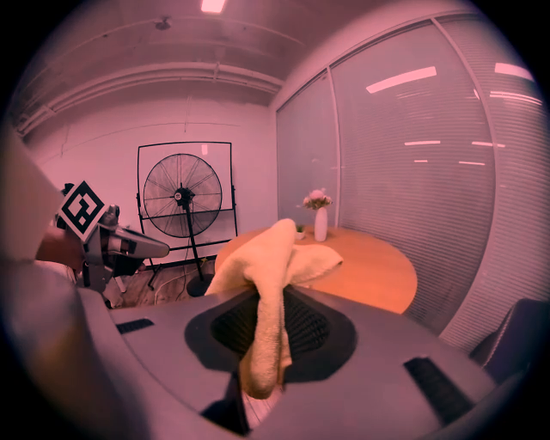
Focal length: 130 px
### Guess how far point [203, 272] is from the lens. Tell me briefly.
Depth: 158 cm.

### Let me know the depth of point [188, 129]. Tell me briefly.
Roughly 145 cm.

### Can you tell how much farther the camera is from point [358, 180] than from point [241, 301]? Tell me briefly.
81 cm farther.

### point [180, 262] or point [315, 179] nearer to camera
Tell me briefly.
Point [315, 179], by the look of it.

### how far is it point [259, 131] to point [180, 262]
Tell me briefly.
Around 246 cm.

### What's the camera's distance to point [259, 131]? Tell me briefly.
Looks like 188 cm.

